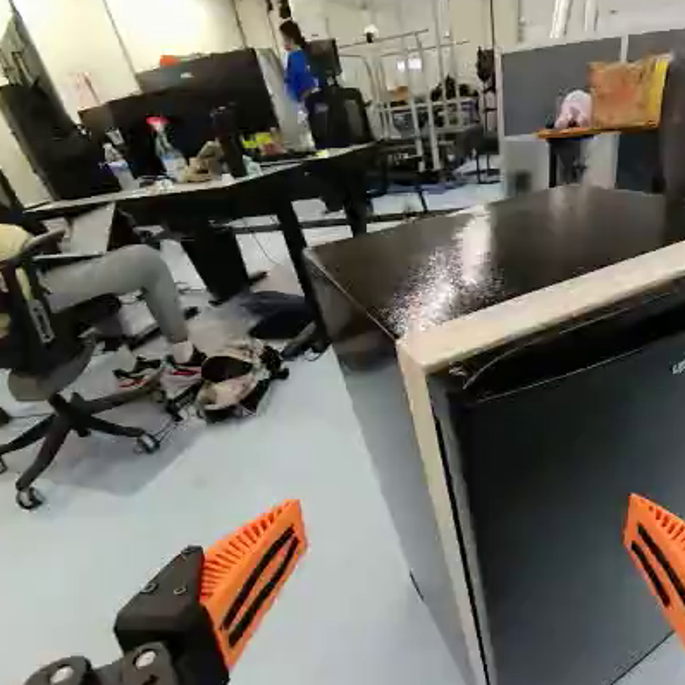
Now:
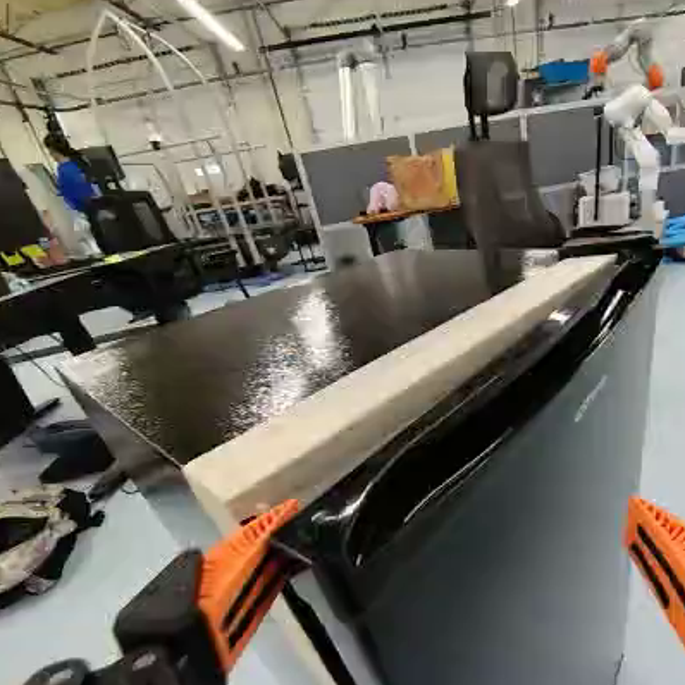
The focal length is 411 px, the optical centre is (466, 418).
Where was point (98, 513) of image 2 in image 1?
[285, 370]
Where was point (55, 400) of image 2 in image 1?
[264, 272]
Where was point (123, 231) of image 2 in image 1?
[331, 125]
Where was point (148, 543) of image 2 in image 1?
[319, 402]
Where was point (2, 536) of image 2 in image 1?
[221, 369]
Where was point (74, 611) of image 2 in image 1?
[262, 438]
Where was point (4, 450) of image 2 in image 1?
[225, 304]
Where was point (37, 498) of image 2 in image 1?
[247, 347]
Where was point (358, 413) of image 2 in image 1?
[514, 328]
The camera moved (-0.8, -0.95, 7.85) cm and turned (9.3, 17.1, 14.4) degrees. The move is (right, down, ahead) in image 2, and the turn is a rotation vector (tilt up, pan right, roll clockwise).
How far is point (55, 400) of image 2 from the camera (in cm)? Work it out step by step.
Match in image 1: (264, 272)
Lens distortion: too large to triangulate
Depth ≈ 267.3 cm
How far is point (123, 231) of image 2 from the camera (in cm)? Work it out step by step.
Match in image 1: (331, 125)
Lens distortion: small
Corrected for the turn = (331, 125) rotated by (-9.3, -17.1, -14.4) degrees = (127, 234)
Disparity in x = 127 - 123 = 4 px, too small to triangulate
Depth ≈ 227.5 cm
